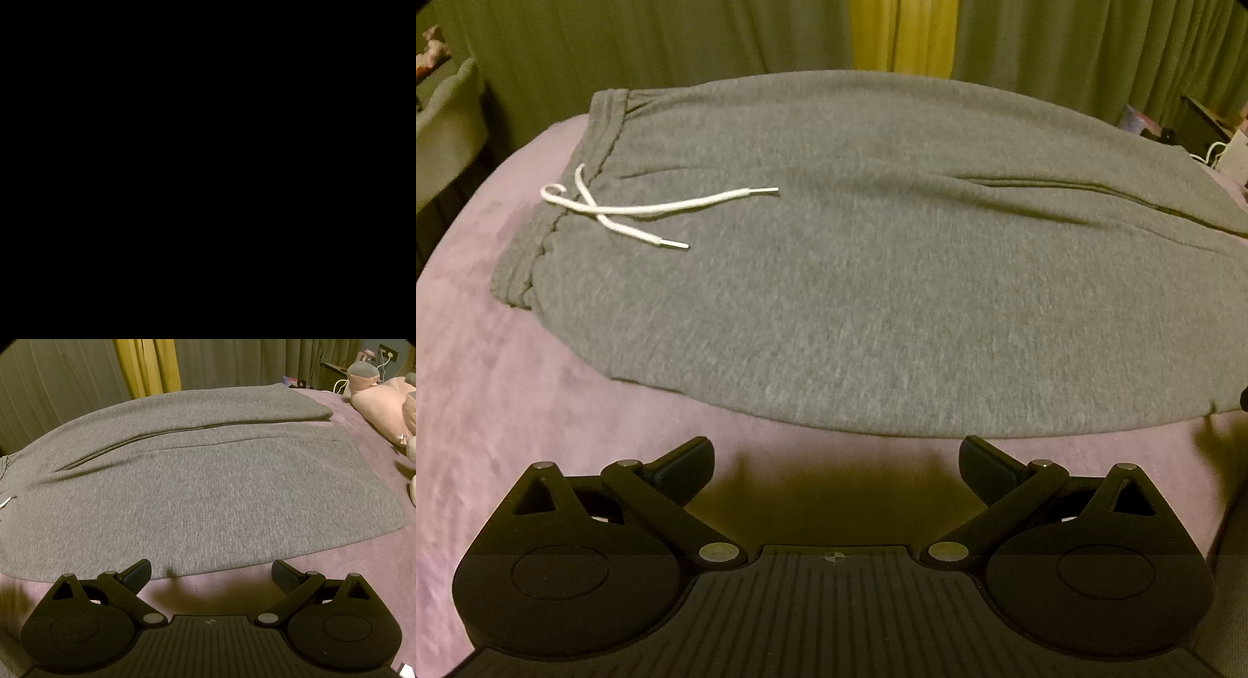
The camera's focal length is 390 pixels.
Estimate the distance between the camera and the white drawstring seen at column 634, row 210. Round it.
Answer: 27 cm.
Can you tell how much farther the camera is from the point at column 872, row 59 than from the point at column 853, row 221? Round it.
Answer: 64 cm.
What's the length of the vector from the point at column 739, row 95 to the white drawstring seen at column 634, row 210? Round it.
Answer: 21 cm.
